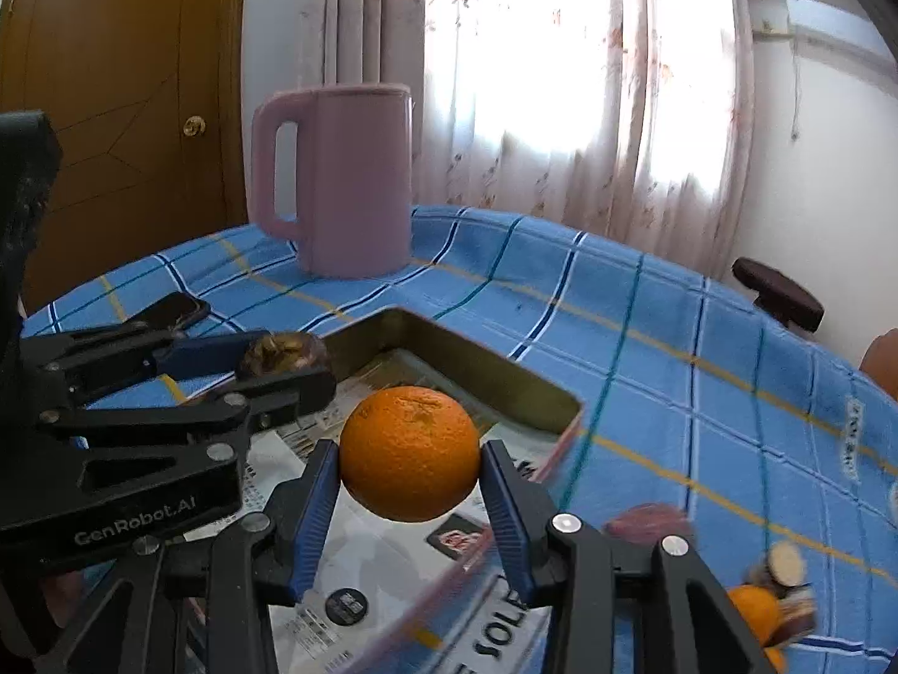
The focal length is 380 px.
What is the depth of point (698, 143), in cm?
125.5
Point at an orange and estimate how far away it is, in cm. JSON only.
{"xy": [410, 450], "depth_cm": 10.4}
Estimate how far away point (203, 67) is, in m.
0.682
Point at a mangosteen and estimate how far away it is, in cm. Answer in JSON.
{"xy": [282, 354], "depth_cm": 14.9}
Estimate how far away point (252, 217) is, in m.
0.359
